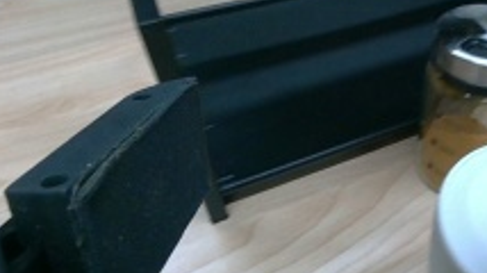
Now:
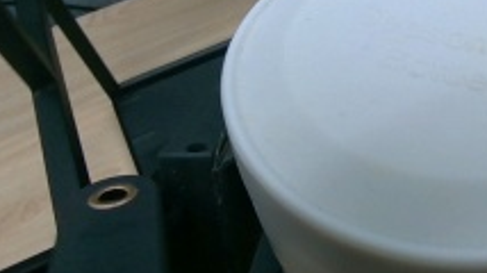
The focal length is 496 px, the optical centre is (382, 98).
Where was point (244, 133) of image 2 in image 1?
moved
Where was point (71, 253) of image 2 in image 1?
on the gripper
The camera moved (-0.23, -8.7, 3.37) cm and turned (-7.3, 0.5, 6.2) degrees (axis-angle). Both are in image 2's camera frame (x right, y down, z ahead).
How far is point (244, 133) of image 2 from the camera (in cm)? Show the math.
In image 1: it moved, so can't triangulate
Depth by eye ≈ 6.7 cm
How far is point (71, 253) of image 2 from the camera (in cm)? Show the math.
In image 1: it moves with the camera, so can't triangulate
Depth by eye ≈ 6.0 cm
